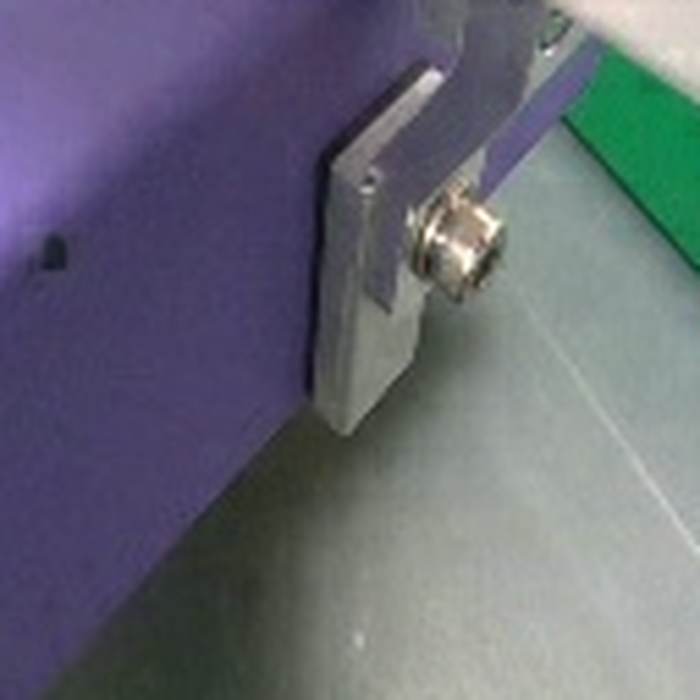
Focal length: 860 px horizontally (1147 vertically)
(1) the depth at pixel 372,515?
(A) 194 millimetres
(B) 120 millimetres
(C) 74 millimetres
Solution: A
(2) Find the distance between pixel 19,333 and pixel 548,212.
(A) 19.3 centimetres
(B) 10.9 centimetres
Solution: A
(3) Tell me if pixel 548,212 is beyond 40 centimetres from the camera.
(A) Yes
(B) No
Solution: B
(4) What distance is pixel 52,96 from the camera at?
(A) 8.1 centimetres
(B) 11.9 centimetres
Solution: A
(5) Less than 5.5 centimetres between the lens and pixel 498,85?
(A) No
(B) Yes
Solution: A
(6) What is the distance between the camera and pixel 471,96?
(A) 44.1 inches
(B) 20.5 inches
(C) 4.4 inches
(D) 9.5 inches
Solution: C
